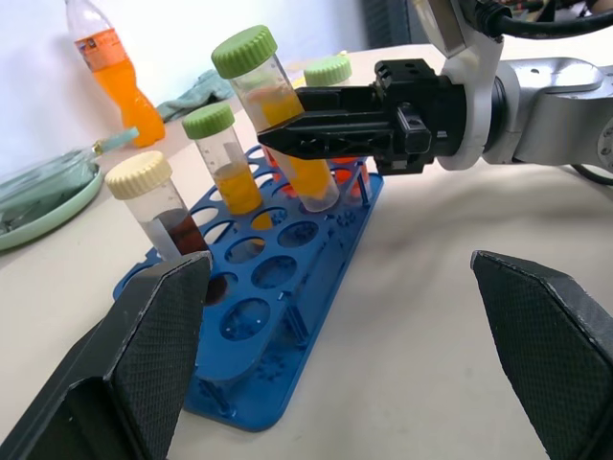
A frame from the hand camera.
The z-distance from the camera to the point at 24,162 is 58.5 centimeters.
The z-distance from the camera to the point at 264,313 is 20.0 centimeters.
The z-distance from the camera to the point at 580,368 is 6.2 centimeters.
